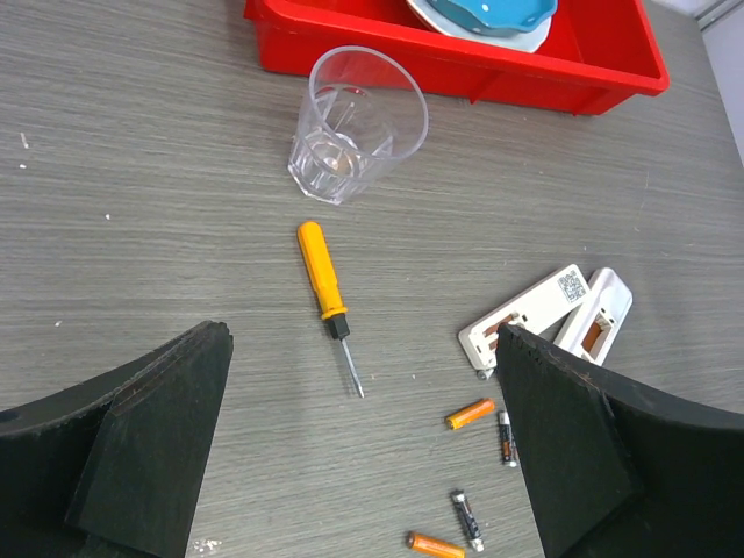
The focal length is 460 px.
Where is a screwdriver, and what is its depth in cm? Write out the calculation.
Pixel: (310, 237)
Edge pixels: (307, 222), (358, 394)
Span in pixels = sqrt((358 - 307)^2 + (394 - 222)^2) = 179 px
True span ≈ 12.9 cm
Depth = focal length * true span / span in pixels = 460 * 12.9 / 179 = 33.2 cm
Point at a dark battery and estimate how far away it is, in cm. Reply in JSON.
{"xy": [466, 516], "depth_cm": 32.8}
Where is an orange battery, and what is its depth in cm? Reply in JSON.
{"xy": [479, 409], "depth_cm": 35.6}
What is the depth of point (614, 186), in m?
0.52
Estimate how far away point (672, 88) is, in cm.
63.8
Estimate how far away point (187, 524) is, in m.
0.12
